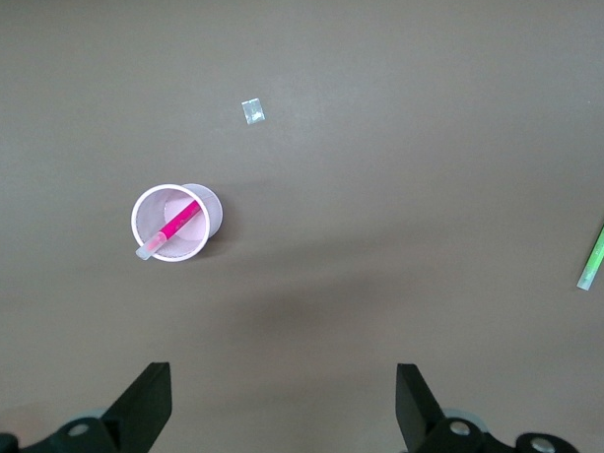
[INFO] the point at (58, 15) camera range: 0.489 m.
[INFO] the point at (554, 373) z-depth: 0.581 m.
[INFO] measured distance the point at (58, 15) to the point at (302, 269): 0.457 m.
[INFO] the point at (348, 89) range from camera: 0.508 m.
